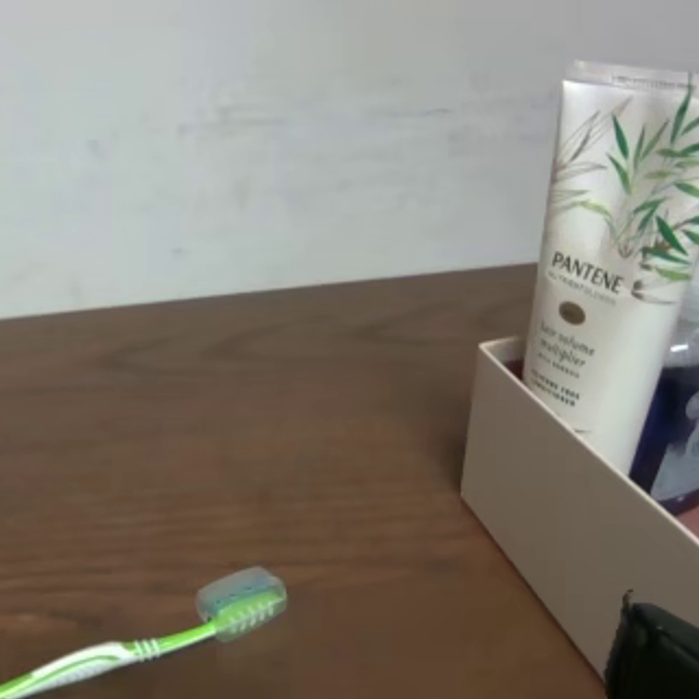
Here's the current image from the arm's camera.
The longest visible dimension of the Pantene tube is 12.9 centimetres.
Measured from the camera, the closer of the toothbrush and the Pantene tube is the Pantene tube.
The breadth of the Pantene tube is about 5.4 centimetres.
